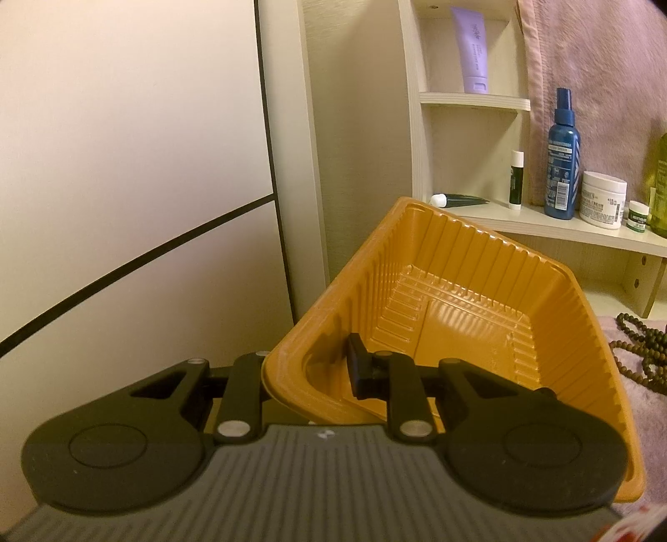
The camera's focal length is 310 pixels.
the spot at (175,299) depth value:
31.4 centimetres
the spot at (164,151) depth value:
27.0 centimetres
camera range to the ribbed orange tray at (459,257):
30.2 centimetres
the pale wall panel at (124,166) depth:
23.4 centimetres
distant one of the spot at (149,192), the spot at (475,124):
the spot at (475,124)
